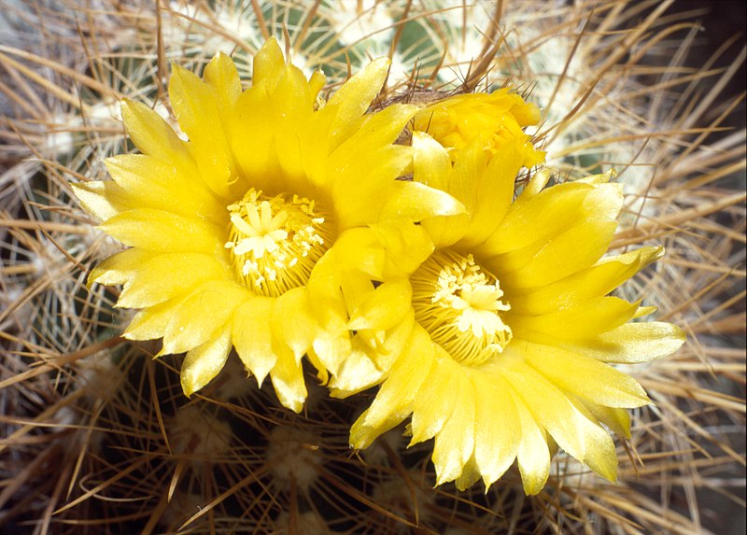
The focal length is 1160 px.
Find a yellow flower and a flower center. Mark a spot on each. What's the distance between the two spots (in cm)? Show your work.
Yellow flower: pixel (247, 213), depth ≈ 19.7 cm
Flower center: pixel (460, 306), depth ≈ 19.5 cm
Gap across the image ≈ 3.9 cm
Depth gap = 19.7 - 19.5 = 0.2 cm
Straight-line distance = sqrt(gap across the image^2 + depth gap^2) = sqrt(3.9^2 + 0.2^2) = 3.9 cm
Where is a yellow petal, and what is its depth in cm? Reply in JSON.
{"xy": [584, 283], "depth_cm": 19.7}
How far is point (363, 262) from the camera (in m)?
0.180
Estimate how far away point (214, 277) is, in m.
0.191
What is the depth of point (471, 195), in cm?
19.2
